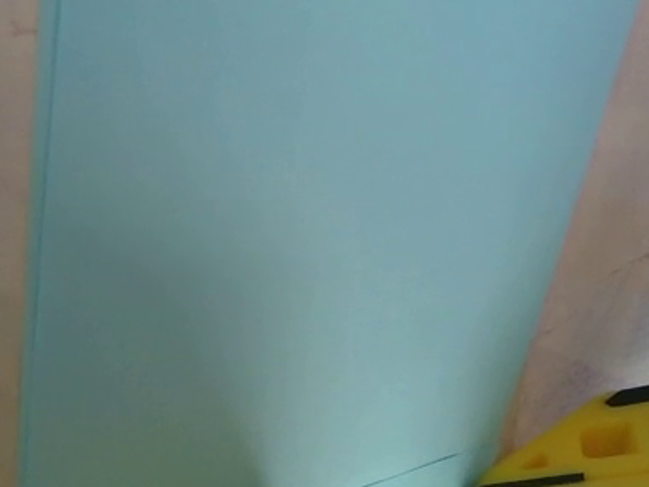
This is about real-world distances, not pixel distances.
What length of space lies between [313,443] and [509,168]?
0.054 meters

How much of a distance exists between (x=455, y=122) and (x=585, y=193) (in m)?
0.049

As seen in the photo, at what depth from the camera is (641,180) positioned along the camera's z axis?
5.96 inches

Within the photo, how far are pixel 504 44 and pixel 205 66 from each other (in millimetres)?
52

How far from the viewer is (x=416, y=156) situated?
9.2 cm

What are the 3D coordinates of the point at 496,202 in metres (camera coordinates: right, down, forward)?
(0.027, -0.006, 0.110)

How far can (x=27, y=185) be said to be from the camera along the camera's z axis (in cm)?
5.4

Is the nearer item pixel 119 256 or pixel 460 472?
pixel 119 256

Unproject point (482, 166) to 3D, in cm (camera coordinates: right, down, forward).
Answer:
(2.4, -1.1, 10.5)

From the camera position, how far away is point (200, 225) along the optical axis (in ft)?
0.226

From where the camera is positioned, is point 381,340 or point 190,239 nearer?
point 190,239

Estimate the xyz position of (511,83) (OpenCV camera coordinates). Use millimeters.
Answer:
(27, -23, 104)

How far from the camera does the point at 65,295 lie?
59mm

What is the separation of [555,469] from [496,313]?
1.41 inches

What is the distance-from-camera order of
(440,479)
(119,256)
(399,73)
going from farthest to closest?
(440,479), (399,73), (119,256)

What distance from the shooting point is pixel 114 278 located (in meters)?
0.063

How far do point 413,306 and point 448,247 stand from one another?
11 mm

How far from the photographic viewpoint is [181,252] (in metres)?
0.068

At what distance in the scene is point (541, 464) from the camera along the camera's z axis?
135 mm

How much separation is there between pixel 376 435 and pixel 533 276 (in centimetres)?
4.5

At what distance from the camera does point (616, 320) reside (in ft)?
0.545

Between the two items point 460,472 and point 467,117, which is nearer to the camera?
point 467,117

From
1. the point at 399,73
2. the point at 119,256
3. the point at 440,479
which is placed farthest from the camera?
the point at 440,479
